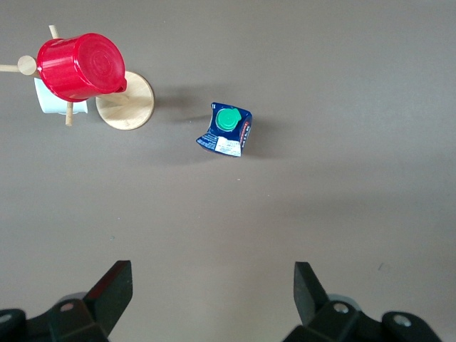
How far is the fingertip position from the green cap located at (229, 117)? A rough figure will do. Write numbers in words. Answer: twenty-eight centimetres
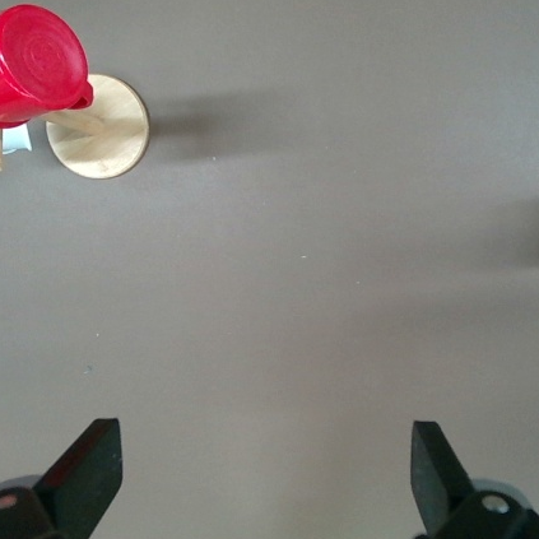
How far is the fingertip position from the cup located at (10, 66)? A rough figure will do. Write numbers in words. Answer: twenty-nine centimetres
